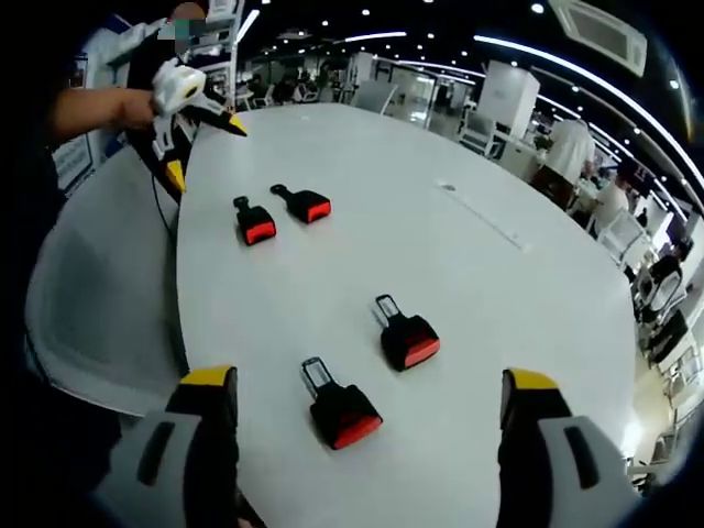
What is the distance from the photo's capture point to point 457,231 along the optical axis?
0.41 metres

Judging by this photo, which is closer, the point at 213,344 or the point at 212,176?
the point at 213,344

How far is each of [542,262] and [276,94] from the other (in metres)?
5.71

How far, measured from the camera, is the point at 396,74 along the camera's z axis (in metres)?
4.14

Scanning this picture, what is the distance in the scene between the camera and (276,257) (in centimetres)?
30.5

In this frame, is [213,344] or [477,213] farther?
[477,213]

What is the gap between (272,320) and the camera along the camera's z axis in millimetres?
240

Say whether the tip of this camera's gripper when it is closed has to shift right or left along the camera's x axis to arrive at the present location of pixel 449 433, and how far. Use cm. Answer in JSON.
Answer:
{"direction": "right", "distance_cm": 8.4}

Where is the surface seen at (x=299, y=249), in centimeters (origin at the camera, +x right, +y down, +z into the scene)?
(-8.5, -2.8, 32.2)

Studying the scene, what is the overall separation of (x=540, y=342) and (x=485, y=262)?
0.550 ft

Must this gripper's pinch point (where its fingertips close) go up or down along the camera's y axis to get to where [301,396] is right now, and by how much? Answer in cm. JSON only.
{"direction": "down", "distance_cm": 5.7}

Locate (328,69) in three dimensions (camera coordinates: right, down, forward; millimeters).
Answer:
(-722, -4594, 3859)

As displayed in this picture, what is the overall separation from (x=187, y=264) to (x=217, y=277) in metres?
0.07

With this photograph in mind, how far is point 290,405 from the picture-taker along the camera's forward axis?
0.18 m

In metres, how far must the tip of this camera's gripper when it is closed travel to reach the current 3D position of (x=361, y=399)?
0.07

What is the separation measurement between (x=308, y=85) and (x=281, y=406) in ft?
19.30

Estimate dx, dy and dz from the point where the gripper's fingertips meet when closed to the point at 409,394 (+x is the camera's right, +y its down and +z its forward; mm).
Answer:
(45, 62, 77)

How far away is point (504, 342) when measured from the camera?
25.2 cm

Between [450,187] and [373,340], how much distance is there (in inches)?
18.92

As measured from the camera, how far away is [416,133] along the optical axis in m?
1.00

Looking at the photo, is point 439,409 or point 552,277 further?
point 552,277

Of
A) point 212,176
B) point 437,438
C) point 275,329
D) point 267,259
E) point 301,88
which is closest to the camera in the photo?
point 437,438

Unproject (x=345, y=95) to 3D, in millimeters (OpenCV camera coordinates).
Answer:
(-325, -4119, 4382)

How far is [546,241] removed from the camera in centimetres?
46.3

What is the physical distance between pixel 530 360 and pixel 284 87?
231.26 inches

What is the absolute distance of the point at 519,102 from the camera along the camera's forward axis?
9.889 ft

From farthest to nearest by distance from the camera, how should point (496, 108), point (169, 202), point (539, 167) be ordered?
1. point (496, 108)
2. point (539, 167)
3. point (169, 202)
